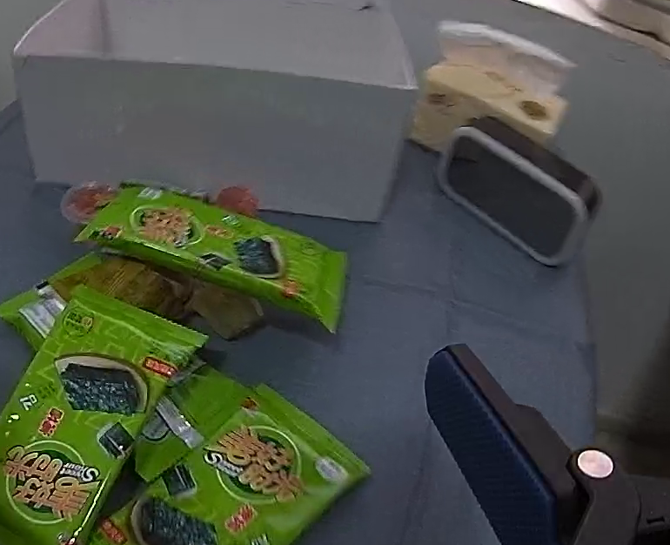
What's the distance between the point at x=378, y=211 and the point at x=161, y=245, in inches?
7.7 in
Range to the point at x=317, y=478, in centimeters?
26.1 cm
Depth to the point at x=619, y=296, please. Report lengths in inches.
31.7 in
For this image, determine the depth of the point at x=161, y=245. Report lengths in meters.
0.272 m
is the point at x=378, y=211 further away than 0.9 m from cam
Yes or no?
no
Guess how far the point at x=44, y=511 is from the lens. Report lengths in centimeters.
20.4 cm
